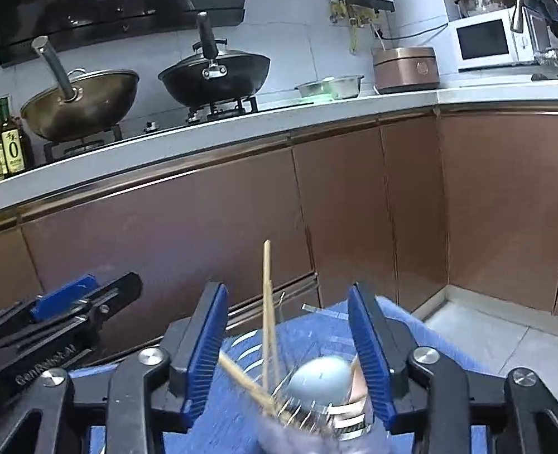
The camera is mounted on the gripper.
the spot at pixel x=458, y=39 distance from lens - 1257 mm
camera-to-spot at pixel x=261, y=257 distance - 726 mm
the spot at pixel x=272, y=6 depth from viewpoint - 1218 mm
